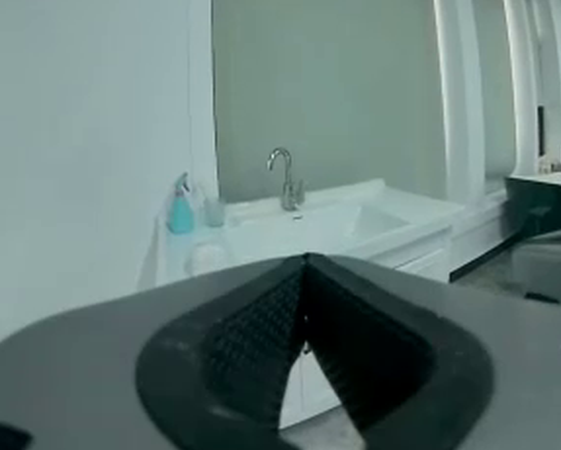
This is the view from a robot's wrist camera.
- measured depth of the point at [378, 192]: 131 centimetres
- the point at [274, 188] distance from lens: 139 centimetres
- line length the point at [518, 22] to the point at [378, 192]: 209 centimetres
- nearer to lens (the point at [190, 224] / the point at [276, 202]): The point at [190, 224]
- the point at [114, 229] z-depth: 104 centimetres
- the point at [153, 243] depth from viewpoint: 111 centimetres
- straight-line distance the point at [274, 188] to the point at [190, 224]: 49 centimetres
